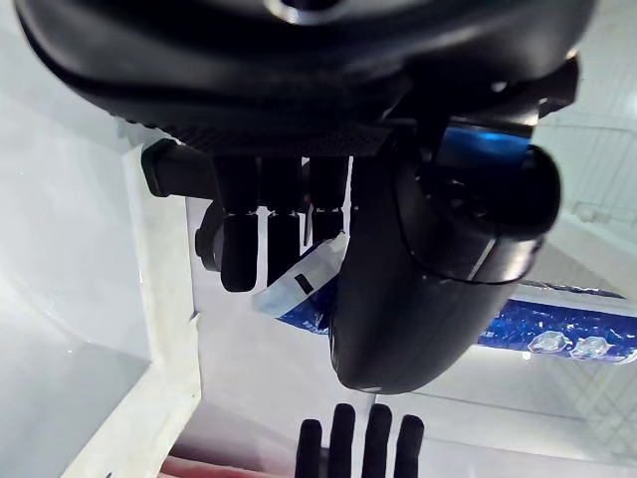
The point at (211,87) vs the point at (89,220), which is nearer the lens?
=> Between the point at (211,87) and the point at (89,220), the one that comes first in depth is the point at (211,87).
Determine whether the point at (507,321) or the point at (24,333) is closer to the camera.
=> In the comparison between the point at (507,321) and the point at (24,333), the closer to the camera is the point at (507,321).
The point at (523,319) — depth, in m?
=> From the look of it, the point at (523,319) is 0.125m from the camera.
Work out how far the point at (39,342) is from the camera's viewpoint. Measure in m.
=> The depth of the point at (39,342) is 0.321m.
